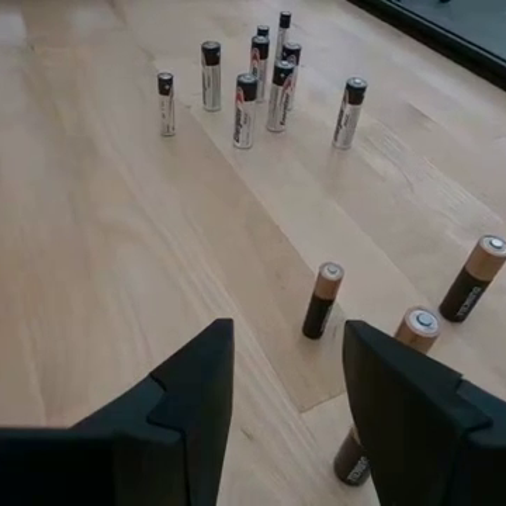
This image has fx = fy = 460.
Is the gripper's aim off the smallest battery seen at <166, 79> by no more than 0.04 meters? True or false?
False.
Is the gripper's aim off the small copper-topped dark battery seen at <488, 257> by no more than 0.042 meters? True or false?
False.
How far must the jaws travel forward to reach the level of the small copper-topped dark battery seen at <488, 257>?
Around 85 millimeters forward.
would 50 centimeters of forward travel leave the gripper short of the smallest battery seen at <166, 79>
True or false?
False.
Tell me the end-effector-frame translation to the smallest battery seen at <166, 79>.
Go 64 millimeters left, 60 millimeters up and 216 millimeters forward.
